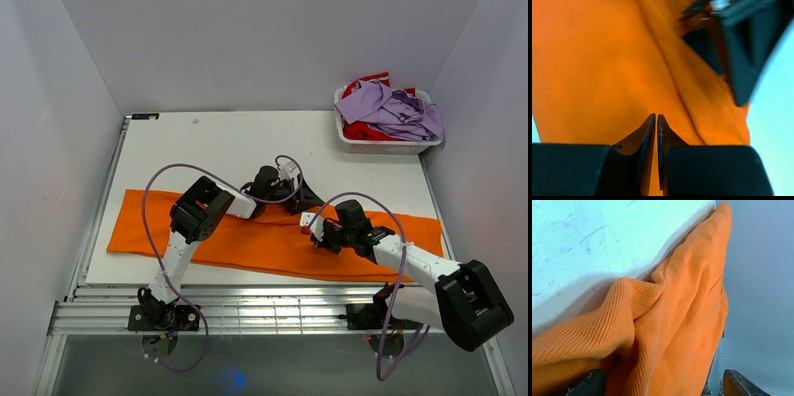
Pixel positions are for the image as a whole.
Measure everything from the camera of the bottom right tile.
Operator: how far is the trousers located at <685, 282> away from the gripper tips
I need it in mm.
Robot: approx 112 millimeters
